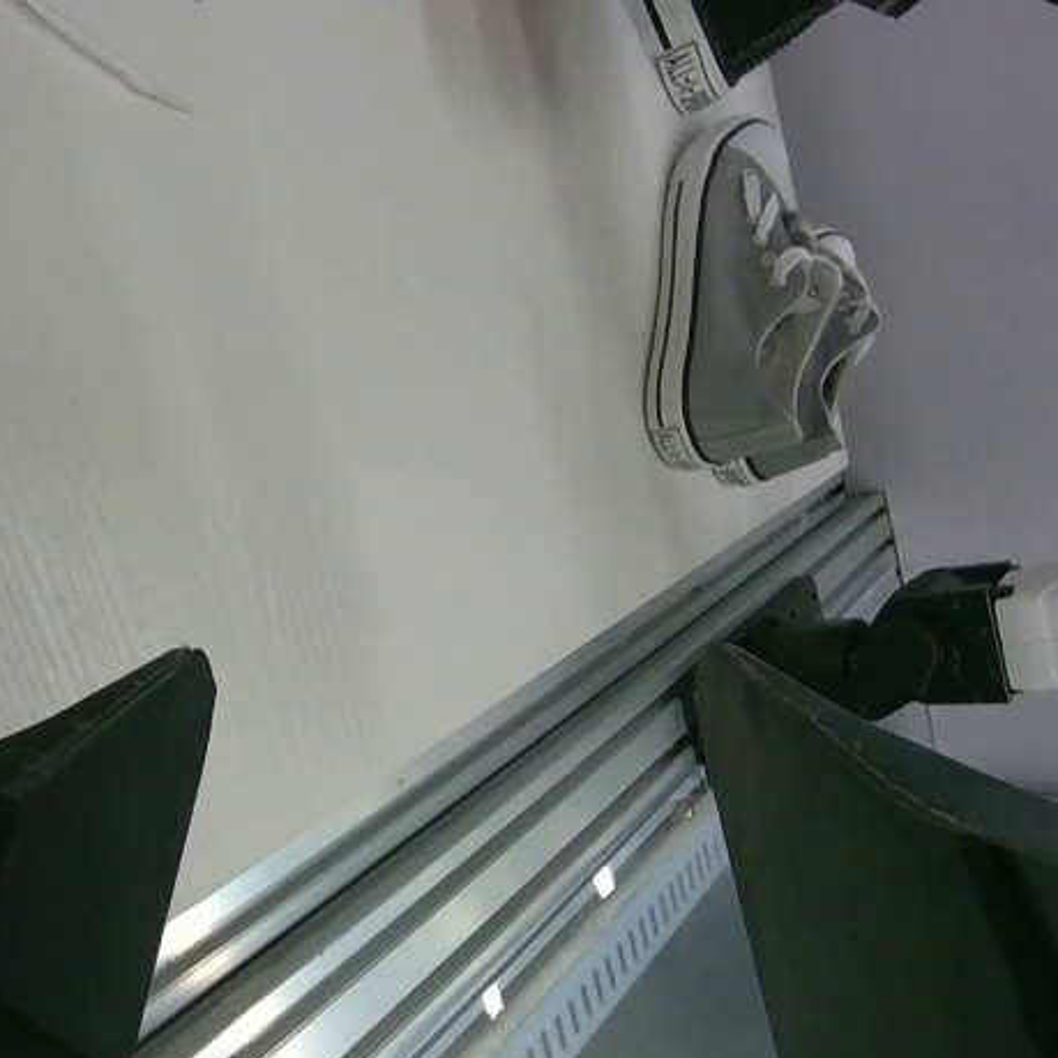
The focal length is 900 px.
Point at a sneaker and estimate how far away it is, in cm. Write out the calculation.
Pixel: (722, 397)
Opposite edges: (659, 286), (833, 305)
Size in the image = √((833 - 659)² + (305 - 286)²) = 175 px
Actual size ≈ 9.9 cm
Depth = focal length × actual size / size in the image = 900 × 9.9 / 175 = 50.9 cm
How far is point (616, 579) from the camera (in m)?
0.48
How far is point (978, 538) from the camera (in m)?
0.77
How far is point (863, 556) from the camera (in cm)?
75.7
